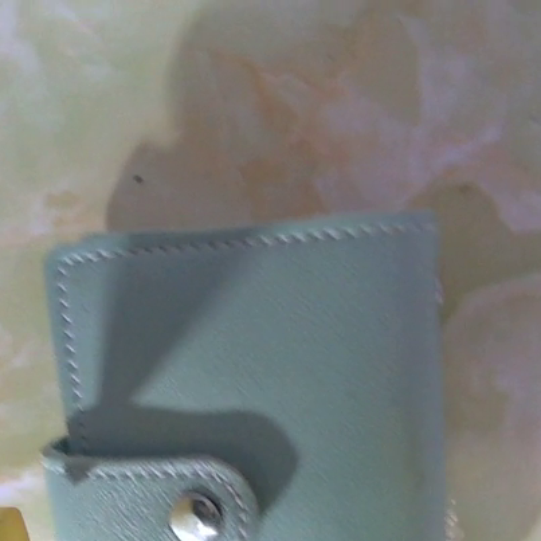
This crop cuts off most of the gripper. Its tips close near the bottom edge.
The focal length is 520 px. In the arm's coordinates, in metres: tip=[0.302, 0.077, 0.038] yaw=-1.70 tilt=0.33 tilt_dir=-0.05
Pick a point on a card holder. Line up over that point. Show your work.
Card holder: pixel (261, 404)
Where the gripper would land: (287, 515)
Gap right in the image ≈ -0.004 m
Gap up in the image ≈ 0.022 m
Image right, in the arm's axes = (cos(yaw), sin(yaw)) = (cos(-1.70), sin(-1.70)) = (-0.129, -0.992)
Image up, in the arm's axes = (-sin(yaw), cos(yaw)) = (0.992, -0.129)
Move = gap right × image right + gap up × image up = -0.004 × (-0.129, -0.992) + 0.022 × (0.992, -0.129) = (0.022, 0.001) m
New position = tip + move = (0.302, 0.077) + (0.022, 0.001) = (0.324, 0.078) m
Distance to move = √(0.022² + 0.001²) = 0.022 m
Already lined up (within 0.02 m)? 0.022 ≥ 0.02, so no
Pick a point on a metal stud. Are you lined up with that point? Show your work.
Metal stud: pixel (196, 520)
Where the gripper would land: (287, 515)
Gap right in the image ≈ -0.016 m
Gap up in the image ≈ 0.001 m
Image right, in the arm's axes = (cos(yaw), sin(yaw)) = (cos(-1.70), sin(-1.70)) = (-0.129, -0.992)
Image up, in the arm's axes = (-sin(yaw), cos(yaw)) = (0.992, -0.129)
Move = gap right × image right + gap up × image up = -0.016 × (-0.129, -0.992) + 0.001 × (0.992, -0.129) = (0.003, 0.016) m
New position = tip + move = (0.302, 0.077) + (0.003, 0.016) = (0.305, 0.093) m
Distance to move = √(0.003² + 0.016²) = 0.016 m
Lined up (within 0.02 m)? 0.016 < 0.02, so yes
